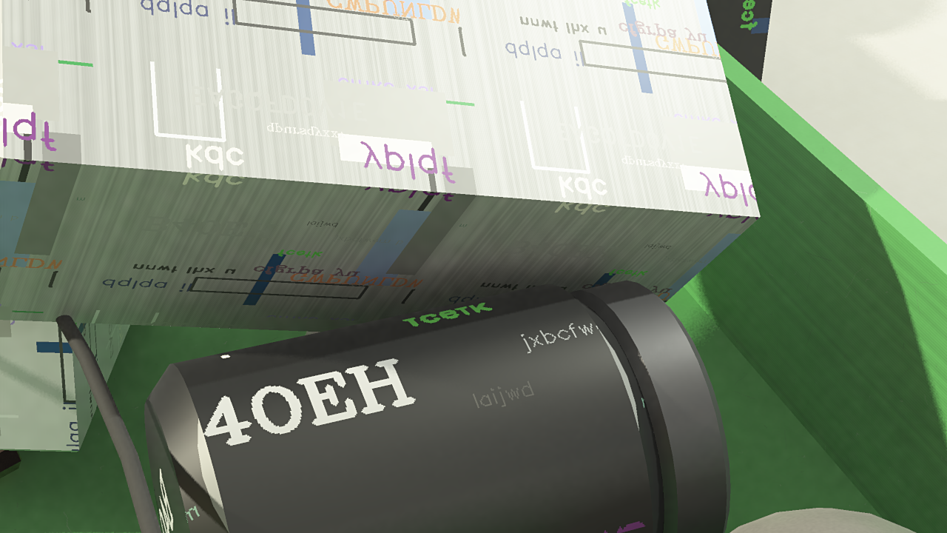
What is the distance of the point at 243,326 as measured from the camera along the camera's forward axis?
343 millimetres

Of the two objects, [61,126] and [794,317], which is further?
[794,317]

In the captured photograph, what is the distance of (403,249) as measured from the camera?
0.320m

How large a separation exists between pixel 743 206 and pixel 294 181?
100 millimetres

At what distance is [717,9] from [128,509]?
0.230 m

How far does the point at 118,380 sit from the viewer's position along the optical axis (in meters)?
0.406

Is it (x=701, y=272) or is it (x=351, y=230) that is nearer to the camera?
(x=351, y=230)

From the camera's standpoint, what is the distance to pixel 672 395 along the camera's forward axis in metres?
0.307

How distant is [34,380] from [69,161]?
0.271 ft

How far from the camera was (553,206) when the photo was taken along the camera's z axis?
0.312 metres

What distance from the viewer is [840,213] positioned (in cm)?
35.9

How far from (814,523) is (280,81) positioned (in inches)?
5.07

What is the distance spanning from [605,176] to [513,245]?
0.024 metres

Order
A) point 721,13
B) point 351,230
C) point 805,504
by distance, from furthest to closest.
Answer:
point 721,13 > point 805,504 > point 351,230

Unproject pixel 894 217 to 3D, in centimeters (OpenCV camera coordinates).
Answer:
(9.3, -1.1, 34.3)

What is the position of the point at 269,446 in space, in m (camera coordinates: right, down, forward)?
(-0.037, 0.033, 0.283)

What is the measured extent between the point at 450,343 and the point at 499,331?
0.42 inches

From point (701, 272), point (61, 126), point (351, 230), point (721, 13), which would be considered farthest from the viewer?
point (721, 13)

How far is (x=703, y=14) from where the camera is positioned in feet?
1.156

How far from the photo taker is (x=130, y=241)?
0.301 m

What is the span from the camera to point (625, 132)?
327 millimetres

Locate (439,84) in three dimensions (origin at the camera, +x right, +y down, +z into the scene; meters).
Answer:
(-0.007, -0.037, 0.313)
